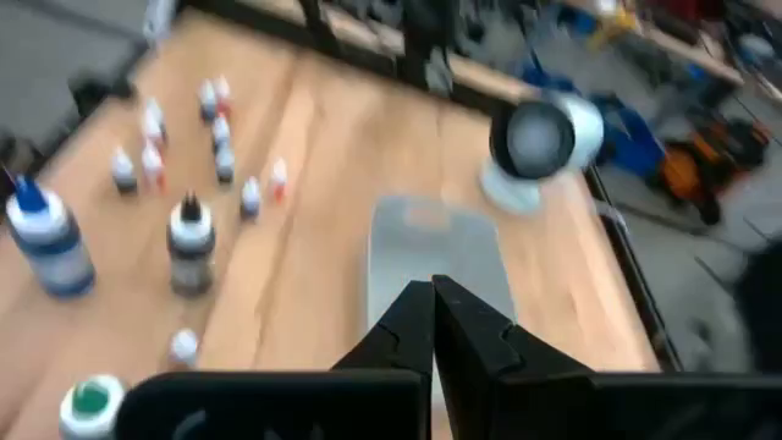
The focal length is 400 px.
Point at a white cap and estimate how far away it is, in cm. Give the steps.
Pixel: (186, 337)
Edges: (182, 362), (186, 328)
Apparent size = sqrt((186 - 182)^2 + (362 - 328)^2) = 34 px
True size ≈ 2.7 cm
Depth = focal length * true size / apparent size = 400 * 2.7 / 34 = 31.8 cm
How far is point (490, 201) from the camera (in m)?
0.589
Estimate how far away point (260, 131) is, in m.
0.507
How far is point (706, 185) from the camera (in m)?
2.428
